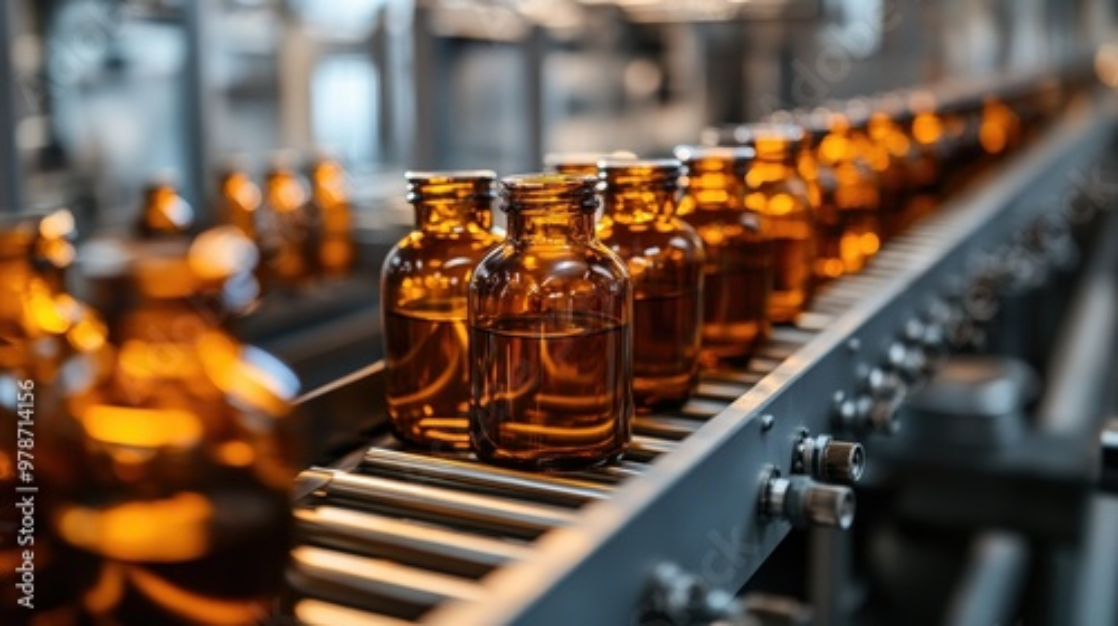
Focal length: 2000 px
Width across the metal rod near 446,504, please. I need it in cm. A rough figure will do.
1 cm

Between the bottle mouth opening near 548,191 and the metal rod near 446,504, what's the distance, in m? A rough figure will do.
0.11 m

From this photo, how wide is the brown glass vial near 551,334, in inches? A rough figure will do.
2 in

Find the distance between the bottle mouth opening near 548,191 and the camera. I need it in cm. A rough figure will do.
65 cm

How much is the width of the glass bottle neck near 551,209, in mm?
29 mm

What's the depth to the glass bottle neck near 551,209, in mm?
653 mm

